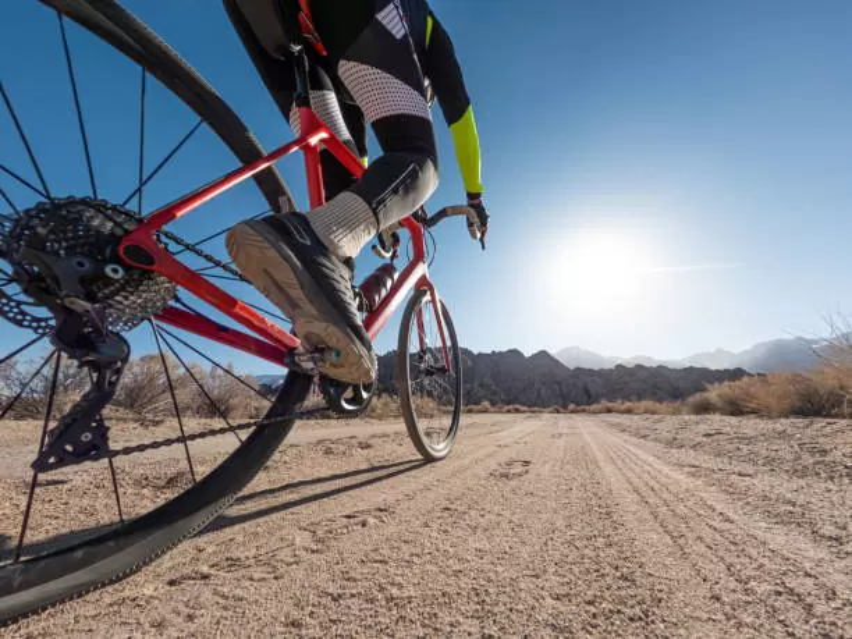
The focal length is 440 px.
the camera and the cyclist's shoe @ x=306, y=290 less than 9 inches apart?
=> no
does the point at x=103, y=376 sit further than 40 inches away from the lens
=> no
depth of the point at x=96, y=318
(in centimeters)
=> I'd say 52.0 centimeters.
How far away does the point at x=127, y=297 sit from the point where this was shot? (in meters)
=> I'd estimate 0.565 meters.
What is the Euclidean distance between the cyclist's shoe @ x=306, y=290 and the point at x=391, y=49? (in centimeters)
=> Close to 41.9 centimeters.
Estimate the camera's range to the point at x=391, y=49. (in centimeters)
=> It's 67.9 centimeters away.
